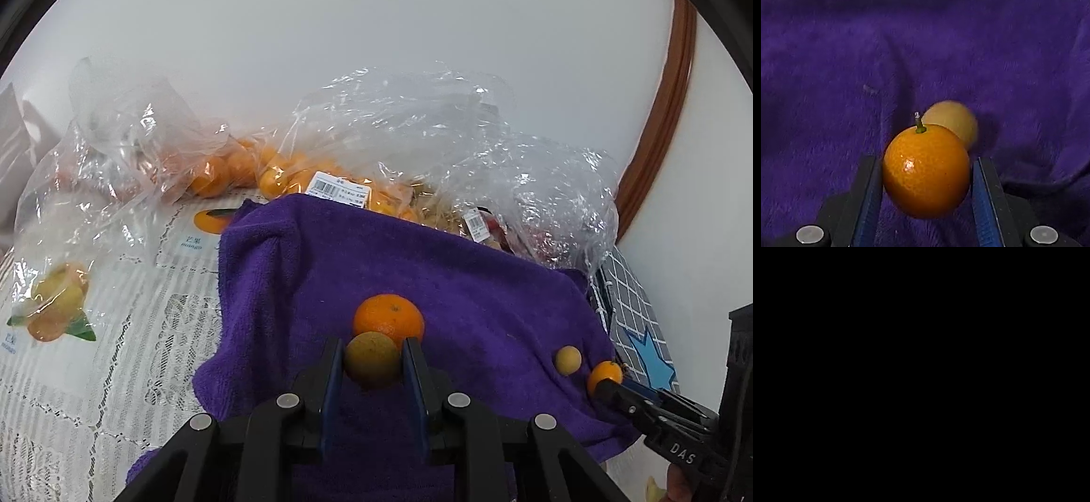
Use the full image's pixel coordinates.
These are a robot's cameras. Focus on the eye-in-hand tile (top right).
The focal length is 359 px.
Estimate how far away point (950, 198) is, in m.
0.109
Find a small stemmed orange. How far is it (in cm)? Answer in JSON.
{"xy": [927, 172], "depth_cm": 10.8}
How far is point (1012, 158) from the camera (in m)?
0.161
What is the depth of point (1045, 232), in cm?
8.0
